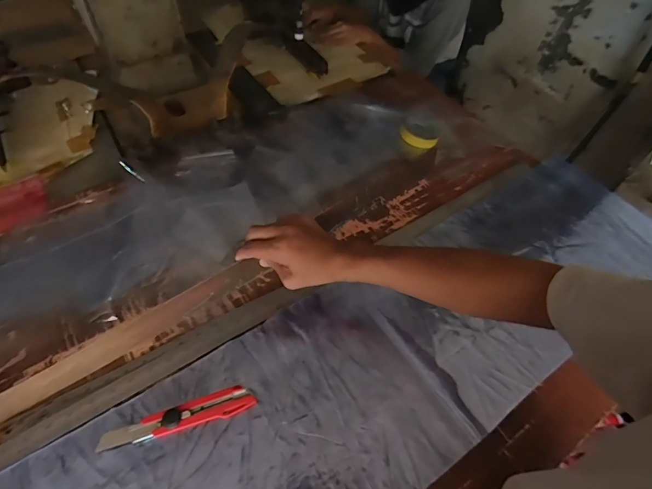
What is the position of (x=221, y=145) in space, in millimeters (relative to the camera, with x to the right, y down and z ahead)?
(-223, -211, 830)

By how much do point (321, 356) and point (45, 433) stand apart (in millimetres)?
353

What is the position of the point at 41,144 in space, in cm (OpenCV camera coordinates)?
(-60.2, -21.1, 82.6)

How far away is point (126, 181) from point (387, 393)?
59.5 centimetres

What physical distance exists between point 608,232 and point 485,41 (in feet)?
3.309

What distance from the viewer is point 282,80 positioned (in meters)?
1.013

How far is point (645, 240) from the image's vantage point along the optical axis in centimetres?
74.5

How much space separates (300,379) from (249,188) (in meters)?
0.345

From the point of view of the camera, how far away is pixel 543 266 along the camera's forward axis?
1.360 ft

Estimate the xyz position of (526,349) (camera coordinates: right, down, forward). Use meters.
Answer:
(0.300, 0.157, 0.586)

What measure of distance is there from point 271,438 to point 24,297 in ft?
1.380

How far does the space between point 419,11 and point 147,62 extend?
80.2 cm

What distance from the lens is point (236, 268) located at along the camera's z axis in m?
0.493

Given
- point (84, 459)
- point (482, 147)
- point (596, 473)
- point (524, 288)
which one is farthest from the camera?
point (482, 147)

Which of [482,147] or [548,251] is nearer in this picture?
[548,251]

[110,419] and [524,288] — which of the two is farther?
[110,419]

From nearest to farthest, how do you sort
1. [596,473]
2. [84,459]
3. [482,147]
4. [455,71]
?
[596,473] < [84,459] < [482,147] < [455,71]

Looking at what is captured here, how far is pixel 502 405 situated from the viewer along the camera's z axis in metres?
0.527

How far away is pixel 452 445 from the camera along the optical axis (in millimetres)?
493

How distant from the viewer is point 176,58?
3.182ft

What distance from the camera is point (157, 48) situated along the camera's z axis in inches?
36.51

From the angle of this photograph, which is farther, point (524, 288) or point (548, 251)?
point (548, 251)

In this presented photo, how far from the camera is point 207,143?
2.715 feet
